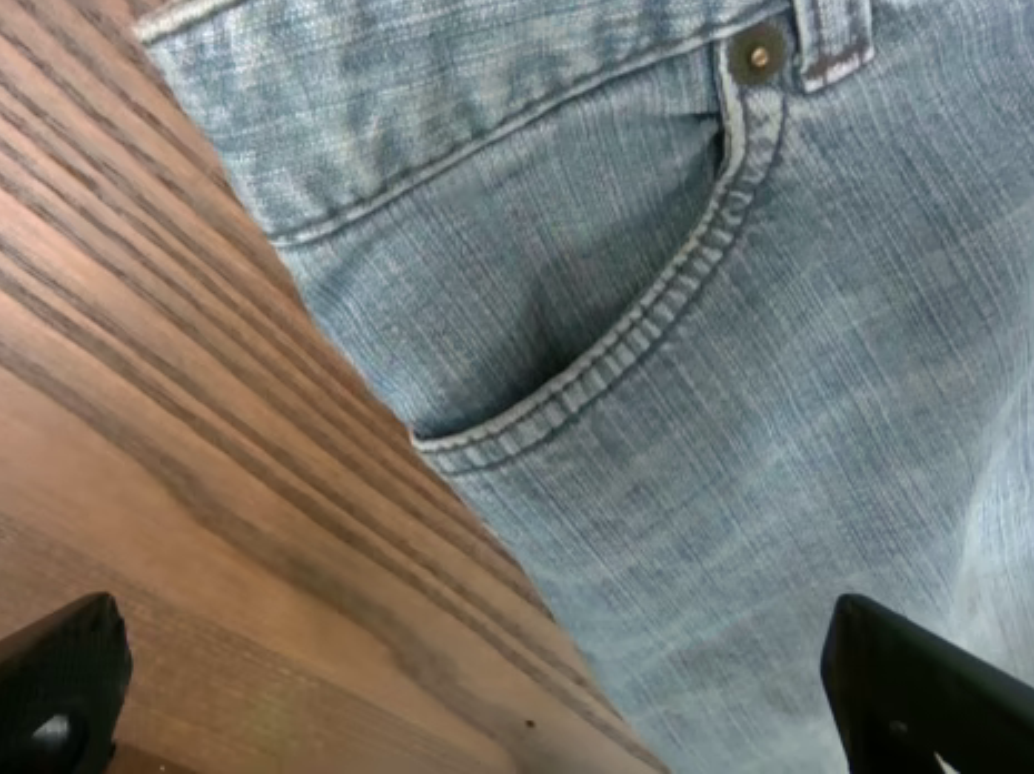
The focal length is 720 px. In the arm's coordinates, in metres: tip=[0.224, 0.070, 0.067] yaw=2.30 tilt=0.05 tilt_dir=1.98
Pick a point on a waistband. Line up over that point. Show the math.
Waistband: at (350, 76)
Spot straight below the gripper: (463, 384)
Gap right in the image ~ -0.020 m
Gap up in the image ~ 0.063 m
Image right, in the arm's axes = (cos(yaw), sin(yaw)) = (cos(2.30), sin(2.30)) = (-0.666, 0.746)
Image up, in the arm's axes = (-sin(yaw), cos(yaw)) = (-0.746, -0.666)
Move = gap right * image right + gap up * image up = -0.020 * (-0.666, 0.746) + 0.063 * (-0.746, -0.666) = (-0.034, -0.057) m
New position = tip + move = (0.224, 0.070) + (-0.034, -0.057) = (0.190, 0.013) m
Length of the move = sqrt((-0.034)**2 + (-0.057)**2) = 0.066 m
Lined up before the move (within 0.02 m)? 0.066 >= 0.02, so no
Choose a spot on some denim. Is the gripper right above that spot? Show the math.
Denim: at (759, 319)
Spot straight below the gripper: (463, 384)
Gap right in the image ~ 0.064 m
Gap up in the image ~ 0.016 m
Image right, in the arm's axes = (cos(yaw), sin(yaw)) = (cos(2.30), sin(2.30)) = (-0.666, 0.746)
Image up, in the arm's axes = (-sin(yaw), cos(yaw)) = (-0.746, -0.666)
Move = gap right * image right + gap up * image up = 0.064 * (-0.666, 0.746) + 0.016 * (-0.746, -0.666) = (-0.055, 0.037) m
New position = tip + move = (0.224, 0.070) + (-0.055, 0.037) = (0.169, 0.107) m
Length of the move = sqrt((-0.055)**2 + 0.037**2) = 0.066 m
Lined up (within 0.02 m)? 0.066 >= 0.02, so no
